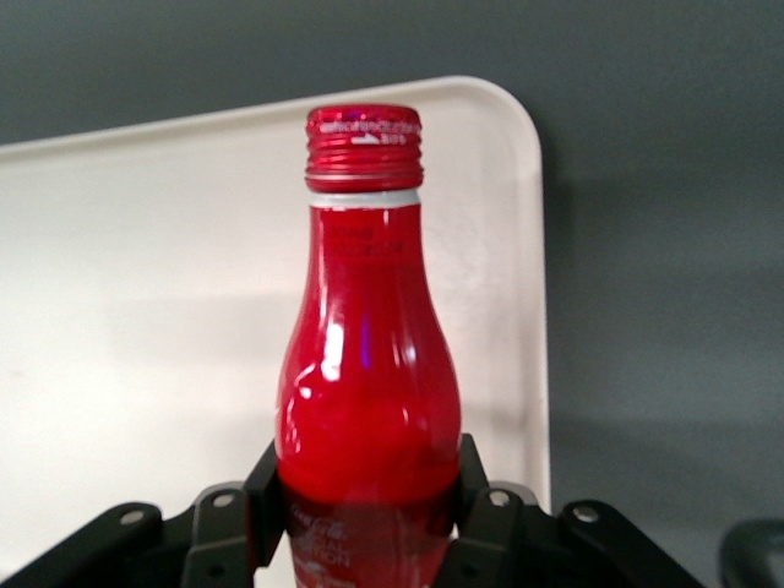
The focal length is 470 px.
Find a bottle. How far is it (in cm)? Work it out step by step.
Location: (369, 403)
Edges: (288, 346), (446, 346)
Size in the image = 446 - 288 = 158 px
Real size ~ 4.1 cm
Depth = focal length * real size / size in the image = 470 * 4.1 / 158 = 12.2 cm
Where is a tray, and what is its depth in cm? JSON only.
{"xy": [153, 239], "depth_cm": 26.3}
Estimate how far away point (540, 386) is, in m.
0.212
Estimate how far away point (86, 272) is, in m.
0.279
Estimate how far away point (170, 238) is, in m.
0.260
